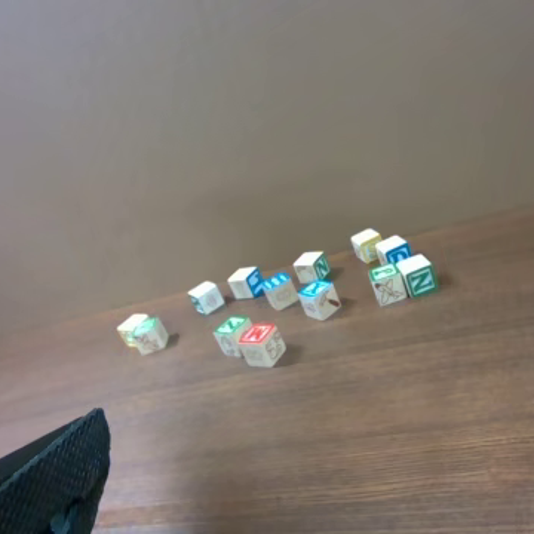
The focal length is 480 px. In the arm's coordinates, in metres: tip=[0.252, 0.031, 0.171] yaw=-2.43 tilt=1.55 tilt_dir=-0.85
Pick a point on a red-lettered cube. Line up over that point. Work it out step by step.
Red-lettered cube: at (260, 341)
Spot straight below the gripper: below the picture
Error right in the picture ≈ -0.133 m
Error up in the picture ≈ 0.306 m
Picture right, in the arm's axes = (cos(yaw), sin(yaw)) = (cos(-2.43), sin(-2.43)) = (-0.757, -0.653)
Picture up, in the arm's axes = (-sin(yaw), cos(yaw)) = (0.653, -0.757)
Move = error right × picture right + error up × picture up = -0.133 × (-0.757, -0.653) + 0.306 × (0.653, -0.757) = (0.300, -0.145) m
Goal = tip + move = (0.252, 0.031) + (0.300, -0.145) = (0.552, -0.114) m
Length of the move = √(0.300² + (-0.145)²) = 0.333 m
Lined up before the move (within 0.02 m)? 0.333 ≥ 0.02, so no
